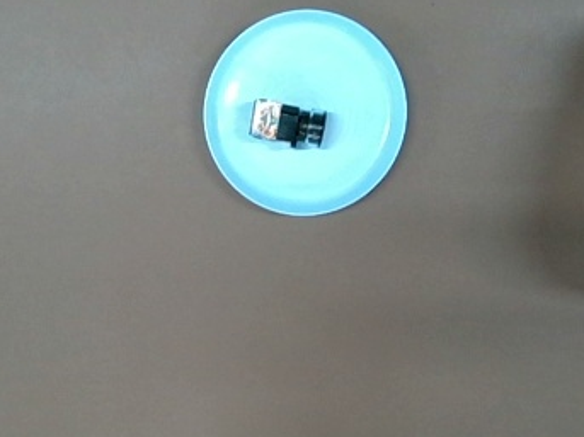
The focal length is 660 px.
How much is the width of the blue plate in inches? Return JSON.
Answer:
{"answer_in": 7.3}
